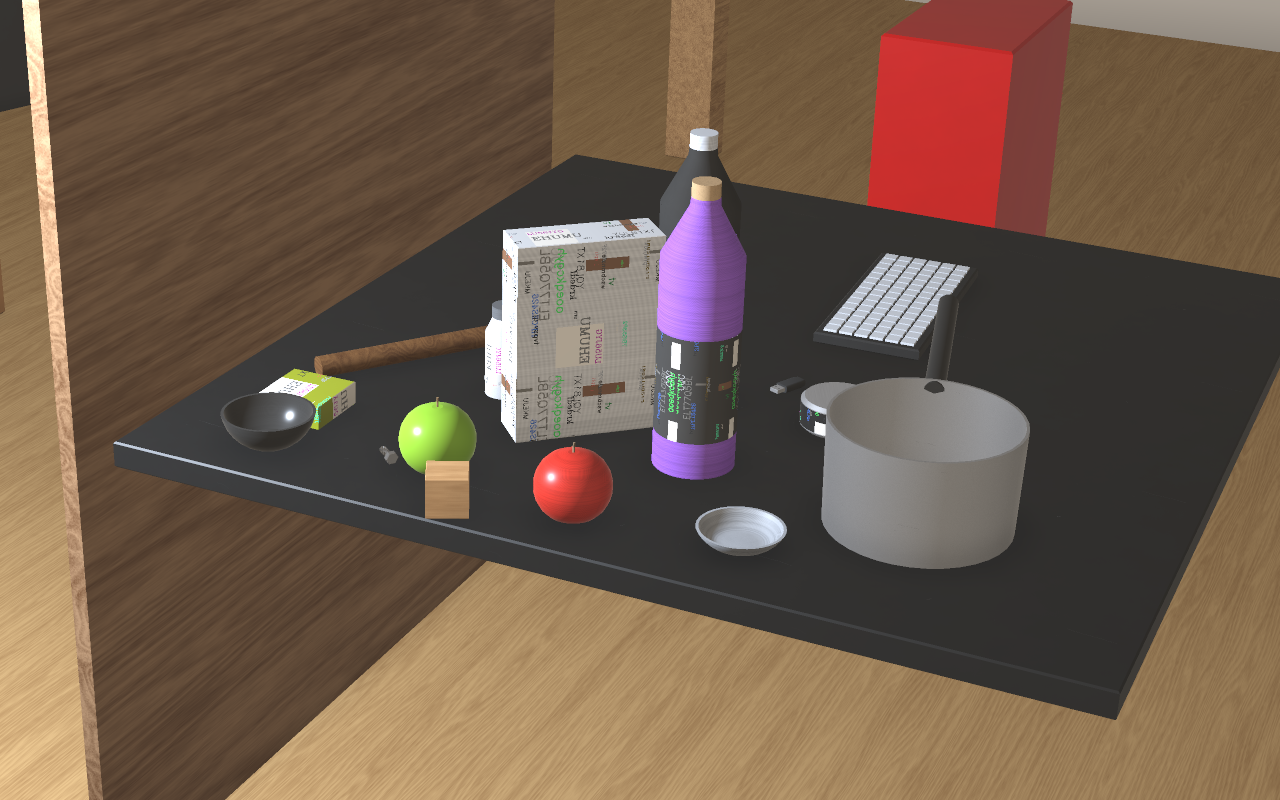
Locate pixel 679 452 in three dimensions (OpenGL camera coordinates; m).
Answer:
(0.041, -0.054, -2.258)

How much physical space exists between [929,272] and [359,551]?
2.793 ft

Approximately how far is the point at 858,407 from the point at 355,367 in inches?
23.63

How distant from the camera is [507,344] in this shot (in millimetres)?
2318

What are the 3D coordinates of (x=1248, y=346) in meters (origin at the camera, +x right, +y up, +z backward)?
(0.739, 0.065, -2.649)

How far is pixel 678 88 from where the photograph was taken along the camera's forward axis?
200.94 inches

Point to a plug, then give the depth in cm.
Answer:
(788,385), 247.3 cm

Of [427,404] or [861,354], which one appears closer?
[427,404]

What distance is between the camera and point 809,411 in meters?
2.367

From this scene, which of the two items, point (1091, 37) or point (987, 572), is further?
point (1091, 37)

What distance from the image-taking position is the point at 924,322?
2.638m

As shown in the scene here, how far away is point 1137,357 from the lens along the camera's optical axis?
8.548ft

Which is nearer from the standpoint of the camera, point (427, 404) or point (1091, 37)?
point (427, 404)

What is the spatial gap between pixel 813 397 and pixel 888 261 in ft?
1.622

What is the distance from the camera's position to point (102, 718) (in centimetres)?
246.4

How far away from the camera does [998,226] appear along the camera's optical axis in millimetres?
3271

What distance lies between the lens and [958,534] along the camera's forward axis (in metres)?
2.096

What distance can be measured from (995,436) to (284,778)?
3.613ft

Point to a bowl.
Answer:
(268,420)
